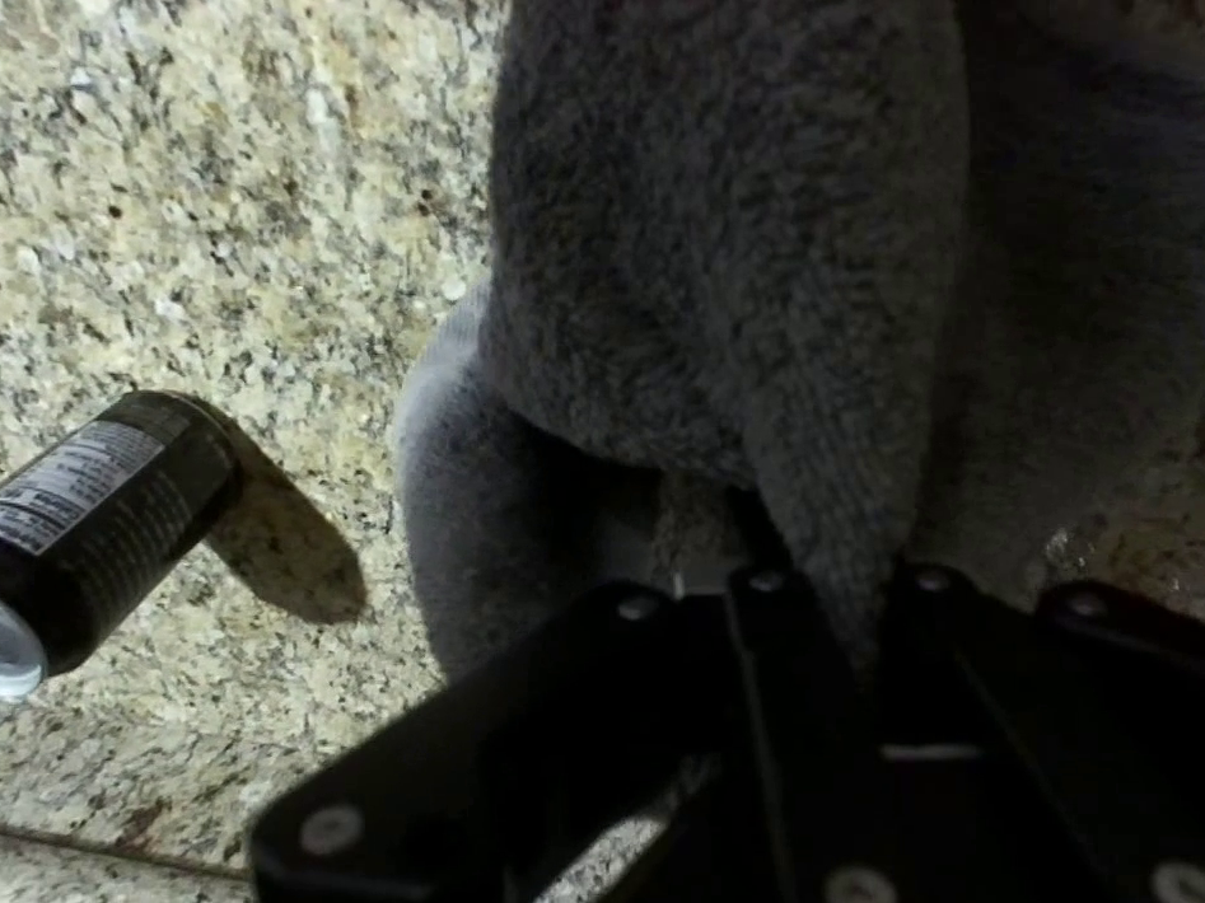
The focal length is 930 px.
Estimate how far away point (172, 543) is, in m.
0.361
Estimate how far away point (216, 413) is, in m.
0.397
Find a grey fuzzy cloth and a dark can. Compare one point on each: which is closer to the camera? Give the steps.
Grey fuzzy cloth: pixel (910, 233), depth ~ 13.9 cm
Dark can: pixel (33, 574), depth ~ 30.5 cm
Comparison: 13.9 < 30.5
Closer to the camera: grey fuzzy cloth
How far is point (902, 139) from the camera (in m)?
0.137
